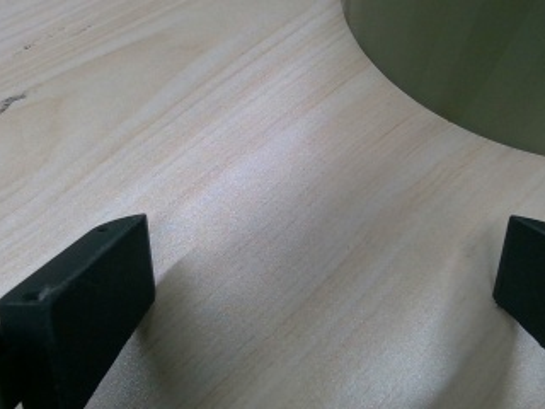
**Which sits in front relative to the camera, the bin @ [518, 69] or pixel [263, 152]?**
The bin @ [518, 69]

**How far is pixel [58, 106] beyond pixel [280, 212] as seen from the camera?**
2.2 cm

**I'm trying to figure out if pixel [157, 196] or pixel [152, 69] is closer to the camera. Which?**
Pixel [157, 196]

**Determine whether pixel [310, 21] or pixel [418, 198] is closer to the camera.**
Pixel [418, 198]

